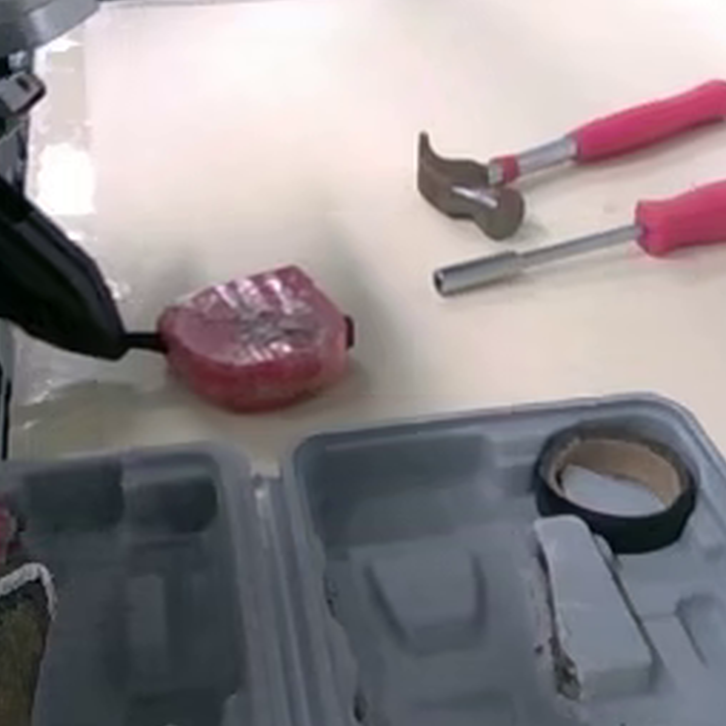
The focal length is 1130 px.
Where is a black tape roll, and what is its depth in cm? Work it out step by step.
Position in the image: (615, 453)
Edge pixels: (544, 447), (685, 523)
Apparent size = √((685 - 544)² + (523 - 447)²) = 160 px
True size ≈ 4.4 cm
Depth = focal length · true size / apparent size = 1130 · 4.4 / 160 = 31.1 cm
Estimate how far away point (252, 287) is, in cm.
38.2
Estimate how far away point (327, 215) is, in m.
0.474
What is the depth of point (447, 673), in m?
0.279
